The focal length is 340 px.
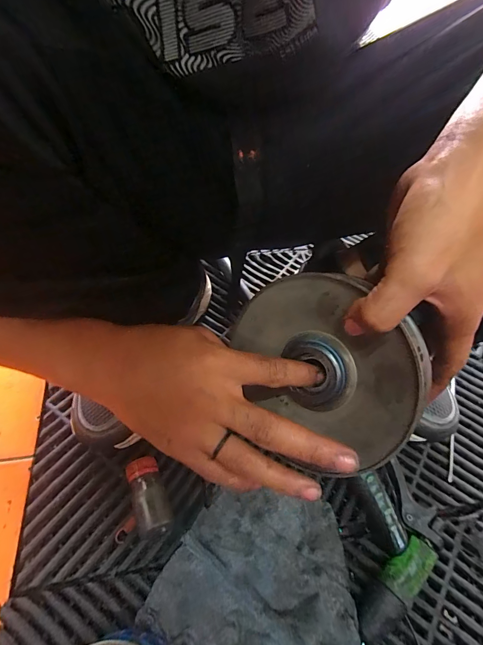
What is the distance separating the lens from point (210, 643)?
0.282 meters

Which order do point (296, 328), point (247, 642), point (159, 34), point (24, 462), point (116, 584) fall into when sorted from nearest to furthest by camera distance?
point (159, 34)
point (296, 328)
point (247, 642)
point (116, 584)
point (24, 462)

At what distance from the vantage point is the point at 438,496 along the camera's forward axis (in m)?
0.382

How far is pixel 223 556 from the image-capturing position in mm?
314

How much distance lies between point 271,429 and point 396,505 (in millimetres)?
241

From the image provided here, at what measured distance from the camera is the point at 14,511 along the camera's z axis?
0.335m

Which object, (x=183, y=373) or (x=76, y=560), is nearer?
(x=183, y=373)

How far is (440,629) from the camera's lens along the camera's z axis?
0.313 metres

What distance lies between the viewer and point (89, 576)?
310 mm

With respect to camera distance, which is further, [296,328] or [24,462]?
[24,462]

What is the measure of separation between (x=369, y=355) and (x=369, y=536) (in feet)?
0.807

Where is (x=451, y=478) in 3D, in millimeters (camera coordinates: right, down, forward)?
(239, 179, 390)

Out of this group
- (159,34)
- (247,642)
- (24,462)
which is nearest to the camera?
(159,34)

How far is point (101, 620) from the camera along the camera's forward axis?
0.298 m

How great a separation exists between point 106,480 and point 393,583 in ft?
0.968

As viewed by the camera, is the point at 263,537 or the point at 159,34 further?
the point at 263,537

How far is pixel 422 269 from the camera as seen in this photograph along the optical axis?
0.570 feet

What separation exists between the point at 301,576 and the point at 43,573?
0.238m

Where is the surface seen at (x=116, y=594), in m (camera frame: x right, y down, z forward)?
(-0.117, 0.254, 0.308)

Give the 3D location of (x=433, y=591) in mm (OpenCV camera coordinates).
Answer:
(188, 264, 333)

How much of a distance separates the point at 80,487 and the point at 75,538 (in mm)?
47

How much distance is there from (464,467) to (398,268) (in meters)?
0.347

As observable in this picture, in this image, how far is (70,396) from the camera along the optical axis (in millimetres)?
407
